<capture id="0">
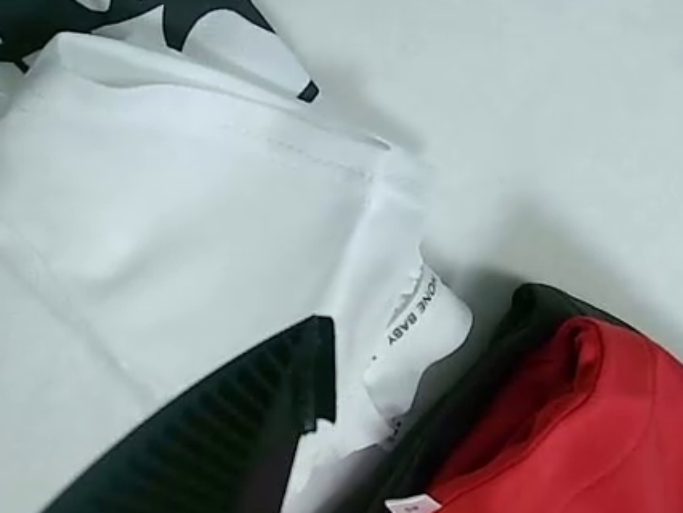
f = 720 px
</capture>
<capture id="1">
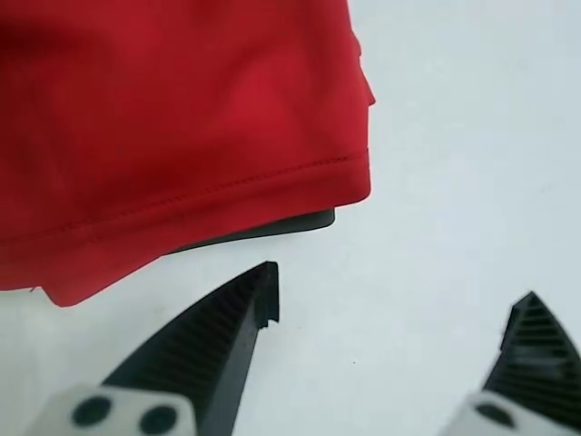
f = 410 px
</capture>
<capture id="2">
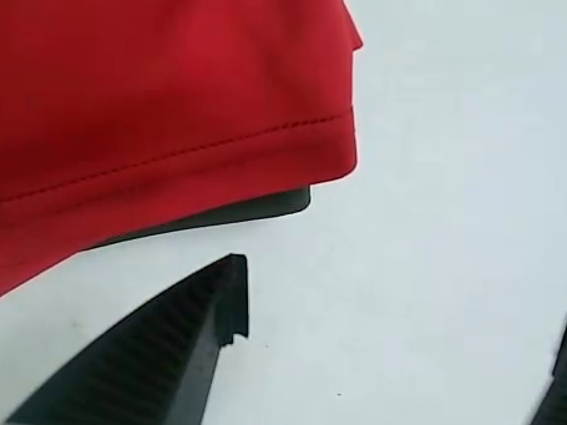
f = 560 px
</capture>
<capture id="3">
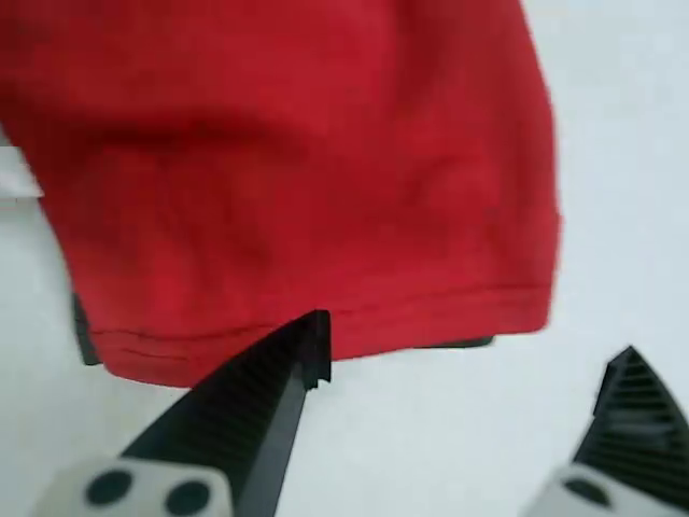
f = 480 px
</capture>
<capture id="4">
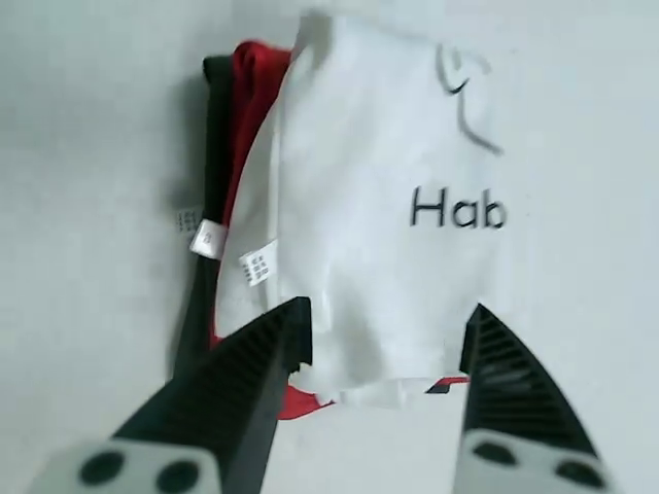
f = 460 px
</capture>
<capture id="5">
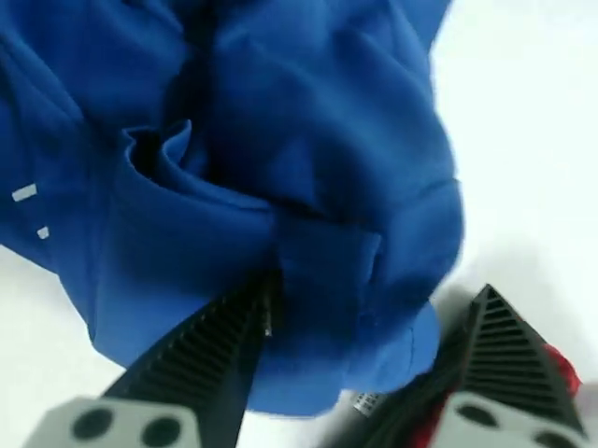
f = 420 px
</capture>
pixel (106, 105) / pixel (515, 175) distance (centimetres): 18.5
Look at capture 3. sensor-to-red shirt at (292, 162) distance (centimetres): 14.2
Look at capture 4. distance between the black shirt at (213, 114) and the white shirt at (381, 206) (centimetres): 8.8
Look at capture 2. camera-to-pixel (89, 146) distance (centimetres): 13.8
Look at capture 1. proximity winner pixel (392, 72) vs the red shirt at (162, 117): red shirt at (162, 117)
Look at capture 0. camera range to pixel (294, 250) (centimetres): 24.6
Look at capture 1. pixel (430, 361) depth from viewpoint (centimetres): 21.8
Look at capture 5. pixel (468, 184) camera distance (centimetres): 20.3
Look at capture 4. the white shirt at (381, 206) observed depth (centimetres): 21.3
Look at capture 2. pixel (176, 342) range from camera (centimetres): 10.1
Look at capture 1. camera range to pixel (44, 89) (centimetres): 12.5
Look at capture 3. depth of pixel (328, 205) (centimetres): 14.5
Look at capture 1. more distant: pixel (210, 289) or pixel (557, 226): pixel (557, 226)
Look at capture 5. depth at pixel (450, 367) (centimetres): 19.5
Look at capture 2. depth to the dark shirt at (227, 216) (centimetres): 16.9
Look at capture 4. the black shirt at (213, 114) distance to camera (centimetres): 21.4
